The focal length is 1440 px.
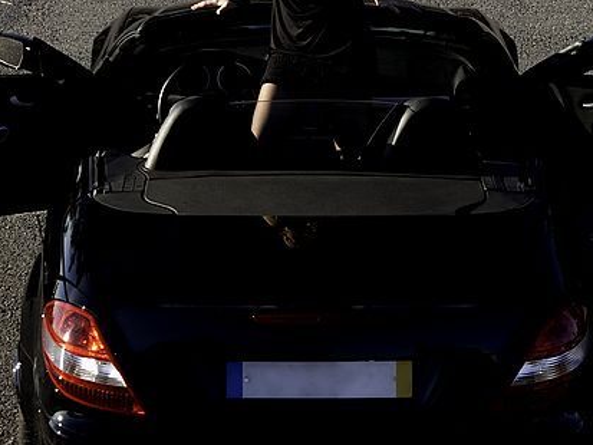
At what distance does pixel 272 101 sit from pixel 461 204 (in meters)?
0.95

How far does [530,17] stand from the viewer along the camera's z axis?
30.6ft

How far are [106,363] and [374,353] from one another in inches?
27.9

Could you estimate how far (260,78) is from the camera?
221 inches

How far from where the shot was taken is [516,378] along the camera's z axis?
149 inches

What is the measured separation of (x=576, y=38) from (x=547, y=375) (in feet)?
18.2

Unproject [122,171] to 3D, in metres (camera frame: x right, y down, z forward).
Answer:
(-0.52, -0.15, 4.37)

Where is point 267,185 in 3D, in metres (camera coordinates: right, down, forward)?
(-0.08, -0.11, 4.20)

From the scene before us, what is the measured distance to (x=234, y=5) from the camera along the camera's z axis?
590 centimetres

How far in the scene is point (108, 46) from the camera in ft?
20.1

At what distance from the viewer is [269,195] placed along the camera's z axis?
13.5ft

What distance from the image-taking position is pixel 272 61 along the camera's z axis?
18.2 ft

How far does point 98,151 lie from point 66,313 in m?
0.84

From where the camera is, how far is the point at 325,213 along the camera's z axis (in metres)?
4.03

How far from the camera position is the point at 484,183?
14.0 ft

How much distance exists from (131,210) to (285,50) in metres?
1.63

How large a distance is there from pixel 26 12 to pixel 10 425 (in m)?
4.87

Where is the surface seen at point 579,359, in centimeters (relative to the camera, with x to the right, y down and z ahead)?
(77, 37, 390)
